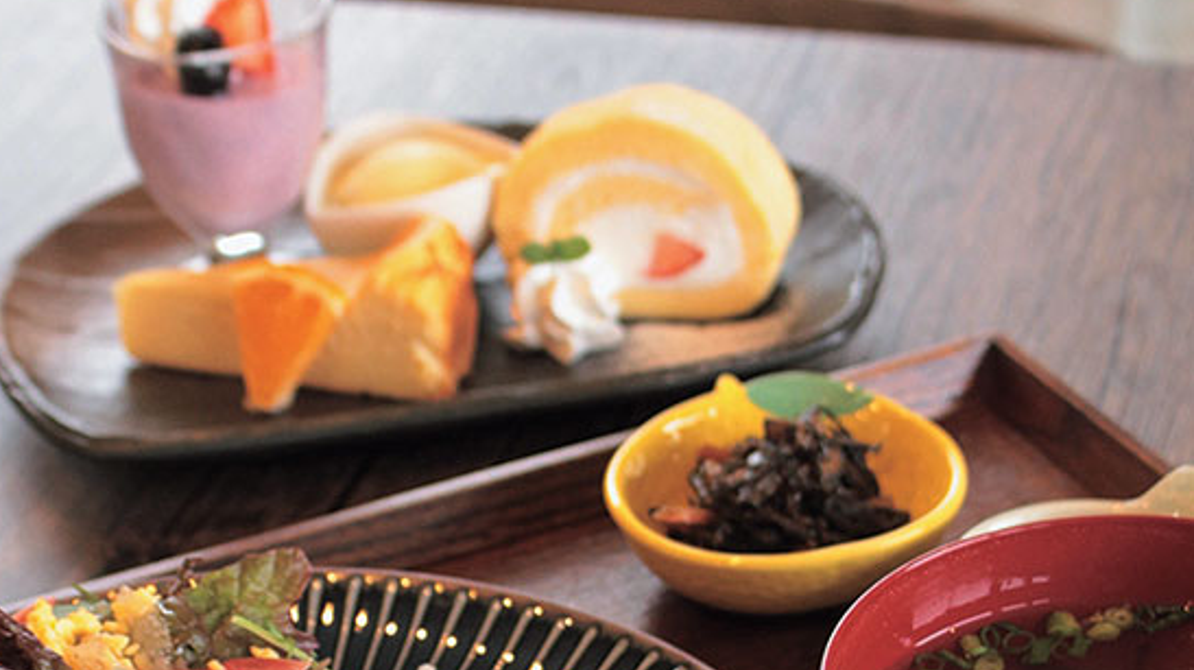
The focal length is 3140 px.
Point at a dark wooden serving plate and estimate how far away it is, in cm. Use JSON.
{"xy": [210, 415], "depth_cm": 86.2}
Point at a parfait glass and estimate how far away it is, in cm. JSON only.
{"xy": [228, 108], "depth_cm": 90.7}
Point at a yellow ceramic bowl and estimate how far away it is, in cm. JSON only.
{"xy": [791, 575], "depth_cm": 71.7}
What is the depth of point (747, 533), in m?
0.728
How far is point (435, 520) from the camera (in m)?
0.783
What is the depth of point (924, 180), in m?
0.973
